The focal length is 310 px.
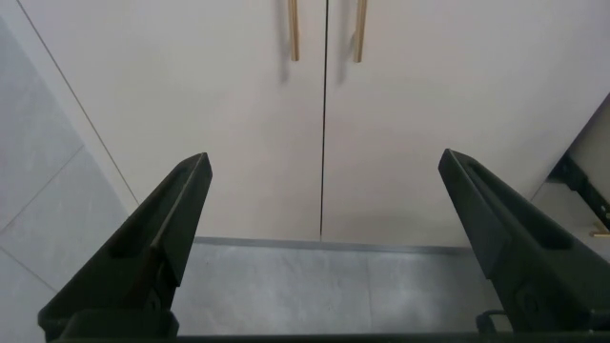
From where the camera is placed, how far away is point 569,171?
511 mm

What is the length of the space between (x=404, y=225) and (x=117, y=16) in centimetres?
56.7

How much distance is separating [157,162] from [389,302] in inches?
21.94

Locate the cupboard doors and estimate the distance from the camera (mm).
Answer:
[400,143], 479 mm

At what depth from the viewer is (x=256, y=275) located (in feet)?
2.39

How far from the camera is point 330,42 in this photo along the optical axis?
15.08 inches

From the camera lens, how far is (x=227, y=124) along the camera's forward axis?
476 millimetres

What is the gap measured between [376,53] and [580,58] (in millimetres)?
248

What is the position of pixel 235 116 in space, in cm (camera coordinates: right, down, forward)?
(-10.3, -8.6, 46.6)

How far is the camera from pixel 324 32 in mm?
376

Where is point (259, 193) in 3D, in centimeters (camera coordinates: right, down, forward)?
(-8.3, 3.6, 57.3)

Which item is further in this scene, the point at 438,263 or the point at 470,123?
the point at 438,263

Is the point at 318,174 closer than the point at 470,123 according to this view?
No

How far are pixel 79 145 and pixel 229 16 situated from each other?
35.2 centimetres

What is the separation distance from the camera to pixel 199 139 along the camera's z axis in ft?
1.64

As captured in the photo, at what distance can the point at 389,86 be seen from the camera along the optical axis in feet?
1.37

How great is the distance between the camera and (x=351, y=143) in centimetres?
48.5

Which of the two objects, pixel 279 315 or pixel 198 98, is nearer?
pixel 198 98
